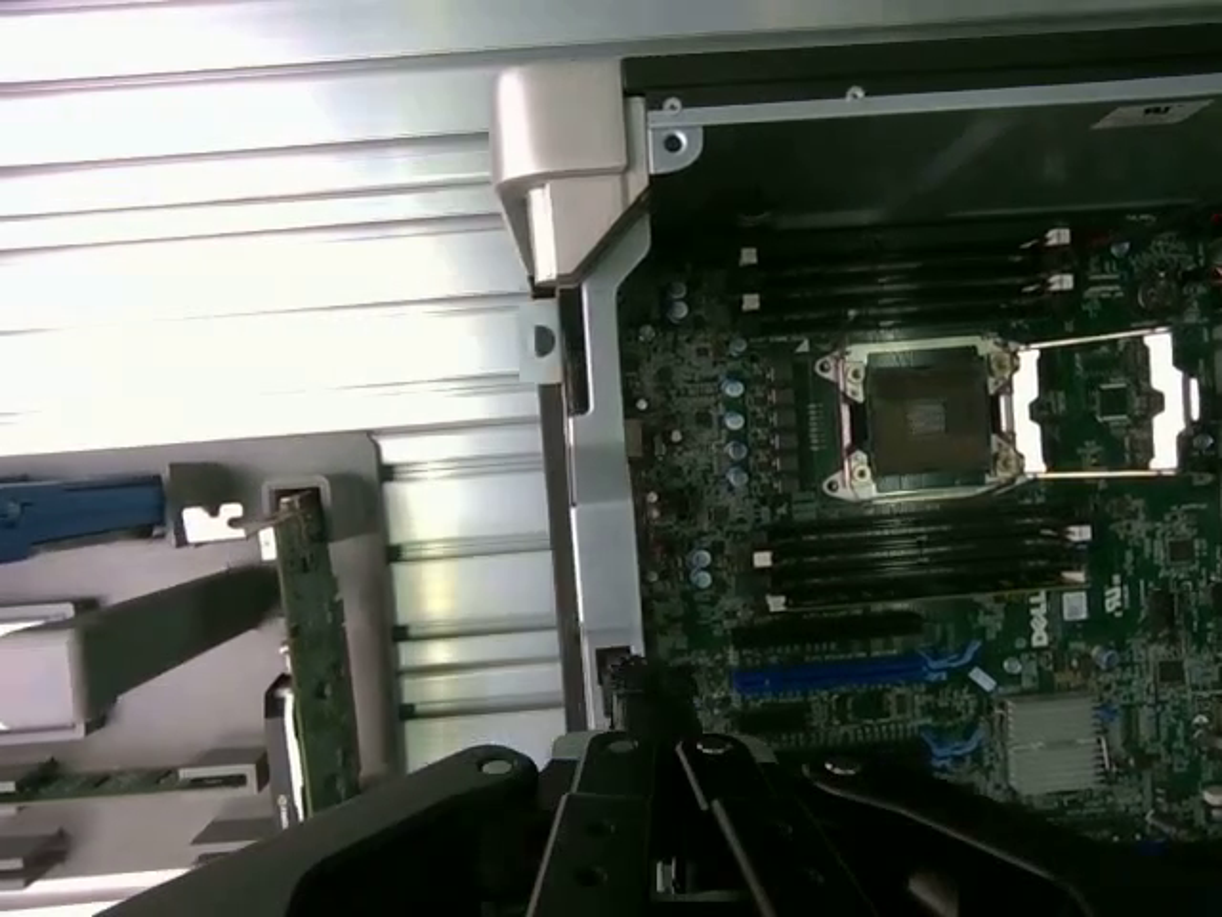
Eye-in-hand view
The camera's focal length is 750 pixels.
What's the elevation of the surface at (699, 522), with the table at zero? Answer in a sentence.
Its height is 1.7 cm.
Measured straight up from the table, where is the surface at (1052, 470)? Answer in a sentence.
It's 1.8 cm up.
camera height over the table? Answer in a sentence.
It's 36.9 cm up.
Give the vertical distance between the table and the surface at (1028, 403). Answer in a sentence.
Its height is 2.9 cm.
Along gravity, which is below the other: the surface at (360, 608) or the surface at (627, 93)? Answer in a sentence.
The surface at (360, 608) is lower.
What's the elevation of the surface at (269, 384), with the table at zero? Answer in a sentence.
Its height is 0.0 cm.
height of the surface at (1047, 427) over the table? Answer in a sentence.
Its height is 1.7 cm.
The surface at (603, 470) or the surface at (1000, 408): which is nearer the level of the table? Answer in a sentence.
It's the surface at (1000, 408).
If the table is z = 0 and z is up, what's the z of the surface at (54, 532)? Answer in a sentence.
It's 10.5 cm up.
